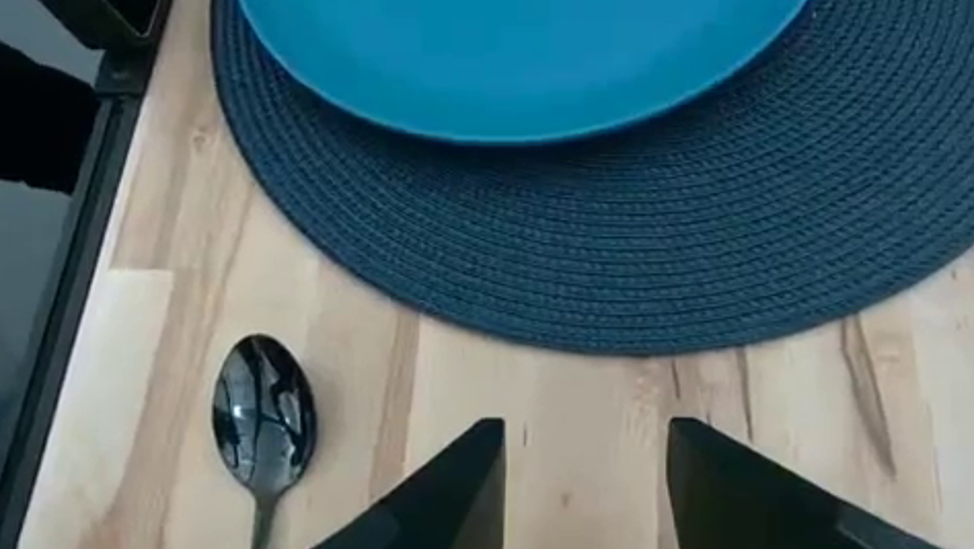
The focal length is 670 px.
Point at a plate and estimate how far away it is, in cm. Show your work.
Location: (469, 46)
Edge pixels: (268, 48), (763, 48)
Span in pixels = 763 - 268 = 495 px
Real span ≈ 19.8 cm
Depth = focal length * real span / span in pixels = 670 * 19.8 / 495 = 26.8 cm
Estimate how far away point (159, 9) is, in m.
0.310
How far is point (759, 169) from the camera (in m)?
0.255
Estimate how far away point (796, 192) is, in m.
0.251
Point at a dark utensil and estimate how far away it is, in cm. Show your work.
Location: (264, 414)
Edge pixels: (226, 464), (314, 443)
Span in pixels = sqrt((314 - 226)^2 + (464 - 443)^2) = 90 px
Real span ≈ 3.0 cm
Depth = focal length * real span / span in pixels = 670 * 3.0 / 90 = 22.3 cm
